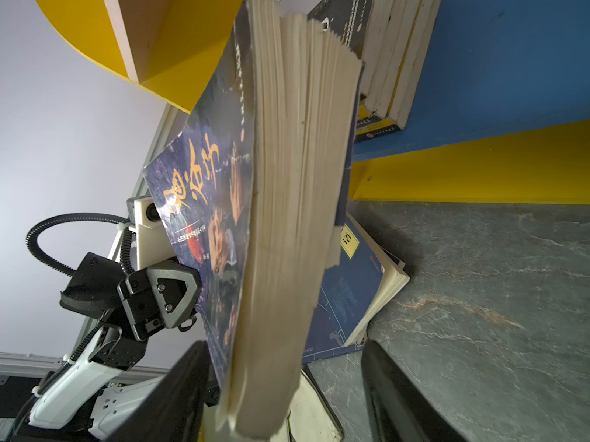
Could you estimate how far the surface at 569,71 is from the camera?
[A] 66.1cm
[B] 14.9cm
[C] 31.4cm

B

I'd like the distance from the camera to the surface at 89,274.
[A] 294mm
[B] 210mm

A

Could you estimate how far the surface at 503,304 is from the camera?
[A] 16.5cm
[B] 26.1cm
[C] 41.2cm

B

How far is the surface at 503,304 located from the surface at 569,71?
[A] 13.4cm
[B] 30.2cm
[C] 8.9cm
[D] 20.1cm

D

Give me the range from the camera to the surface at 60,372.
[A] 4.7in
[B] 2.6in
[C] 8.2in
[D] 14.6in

D

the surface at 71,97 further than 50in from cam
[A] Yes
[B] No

B

